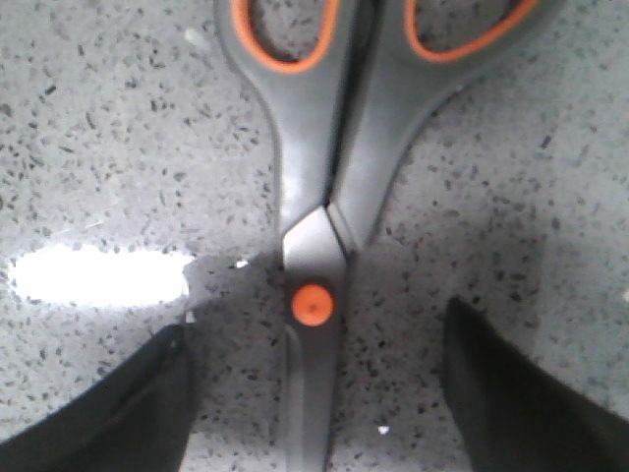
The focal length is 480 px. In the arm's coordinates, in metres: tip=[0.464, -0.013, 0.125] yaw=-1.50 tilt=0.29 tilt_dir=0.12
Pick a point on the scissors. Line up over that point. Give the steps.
Scissors: pixel (344, 137)
Spot straight below the gripper: (324, 352)
Error right in the image ≈ 0.007 m
Error up in the image ≈ 0.052 m
Image right, in the arm's axes = (cos(yaw), sin(yaw)) = (cos(-1.50), sin(-1.50)) = (0.071, -0.997)
Image up, in the arm's axes = (-sin(yaw), cos(yaw)) = (0.997, 0.071)
Move = error right * image right + error up * image up = 0.007 * (0.071, -0.997) + 0.052 * (0.997, 0.071) = (0.052, -0.003) m
Target = tip + move = (0.464, -0.013) + (0.052, -0.003) = (0.516, -0.016) m
Distance to move = sqrt(0.052^2 + (-0.003)^2) = 0.052 m
Lined up already (within 0.02 m)? 0.052 >= 0.02, so no
